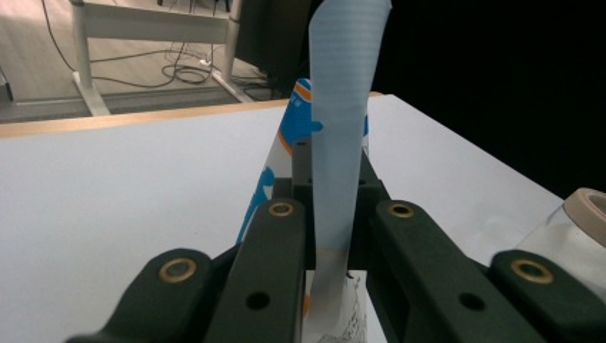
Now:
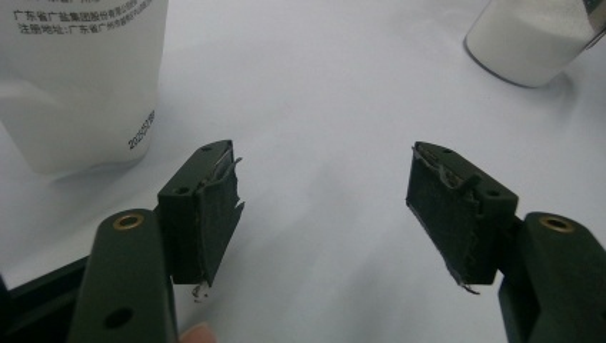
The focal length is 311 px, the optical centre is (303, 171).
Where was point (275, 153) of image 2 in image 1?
out of view
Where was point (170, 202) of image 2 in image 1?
on the gripper
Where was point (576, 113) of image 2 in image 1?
out of view
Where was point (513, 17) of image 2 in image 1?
[559, 260]
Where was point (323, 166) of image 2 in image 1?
out of view
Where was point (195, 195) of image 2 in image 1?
on the gripper
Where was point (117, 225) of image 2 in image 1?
on the gripper
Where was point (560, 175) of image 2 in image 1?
out of view
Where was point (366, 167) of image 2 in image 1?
out of view
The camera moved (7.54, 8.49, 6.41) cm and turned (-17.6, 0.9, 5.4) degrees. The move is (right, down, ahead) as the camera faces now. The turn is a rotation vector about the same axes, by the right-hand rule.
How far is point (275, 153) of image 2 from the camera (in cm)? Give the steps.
Same point in image 1: out of view, so can't triangulate
Depth ≈ 14.6 cm
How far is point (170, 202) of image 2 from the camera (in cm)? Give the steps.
Same point in image 1: it moves with the camera, so can't triangulate
Depth ≈ 7.2 cm
